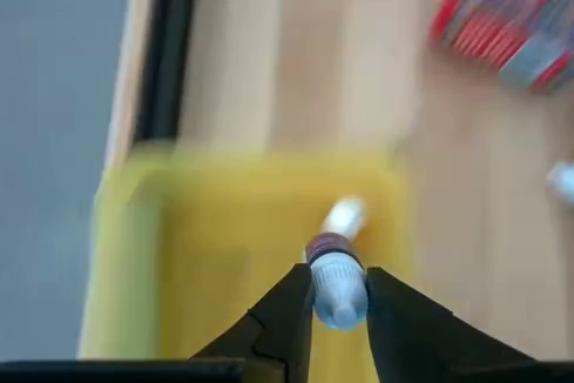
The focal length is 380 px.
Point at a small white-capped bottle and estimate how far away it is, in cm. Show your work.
Position in the image: (338, 274)
Edges: (309, 264), (361, 263)
Apparent span = sqrt((361 - 309)^2 + (264 - 263)^2) = 52 px
Physical span ≈ 1.5 cm
Depth = focal length * physical span / apparent span = 380 * 1.5 / 52 = 11.0 cm
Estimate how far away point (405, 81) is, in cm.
23.1
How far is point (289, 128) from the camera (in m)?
0.23
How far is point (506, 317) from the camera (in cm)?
20.9
